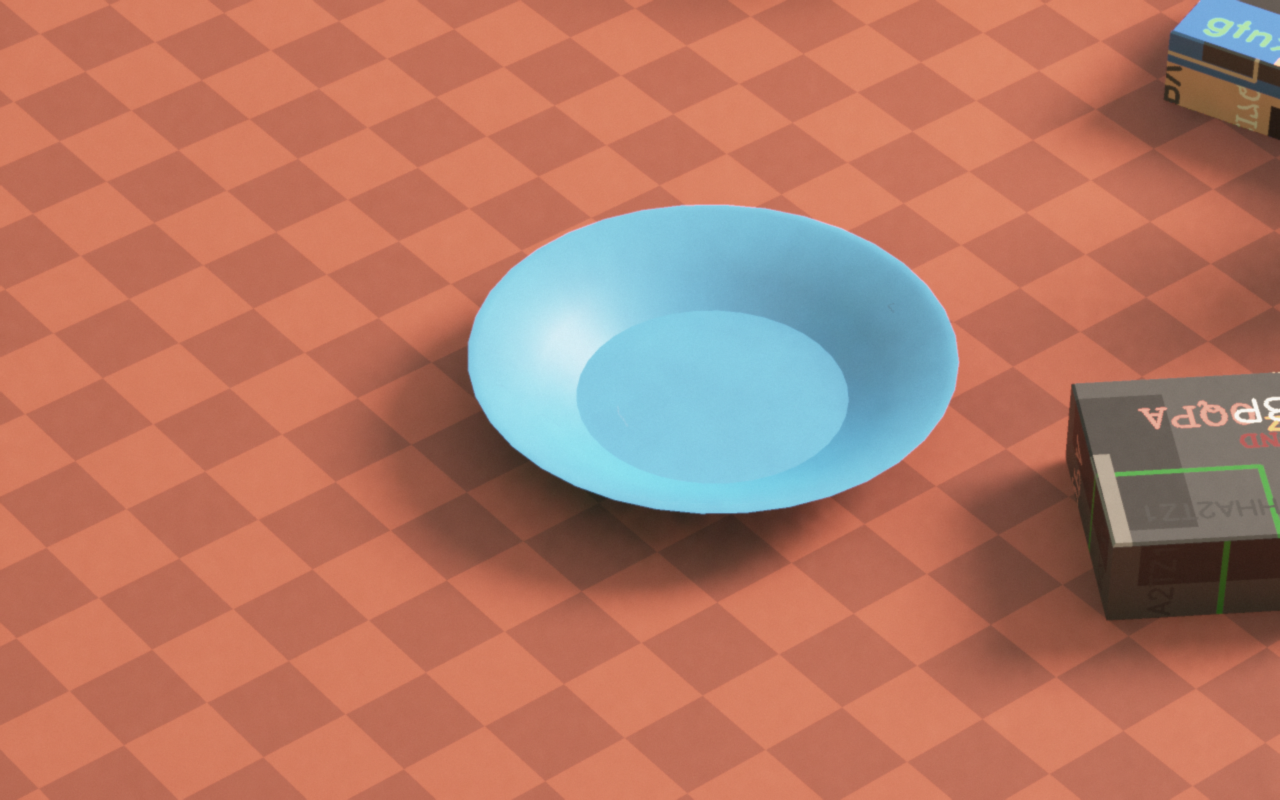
Estimate depth: the surface at <863, 334>. Round it. Tell me briefly. Roughly 1.4 m from the viewpoint.
How far off is the plate at pixel <713, 359> from whoever took this picture? Round it. Tell me briefly. Estimated at 1.4 m.
Find the distance between the surface at <387, 720> and the camera. Round it. Tell me briefly. Approximately 1.3 m.
Give me the depth of the surface at <1199, 407>. Round it. Tell me briefly. Approximately 1.3 m.
Tell me if the surface at <952, 759> is farther away than the surface at <122, 47>. (yes/no) No
distance camera the surface at <771, 484>
Round it. Tell me briefly. Somewhere near 1.3 m.
What's the depth to the surface at <917, 337>? Round it. Tell me briefly. Approximately 1.4 m.
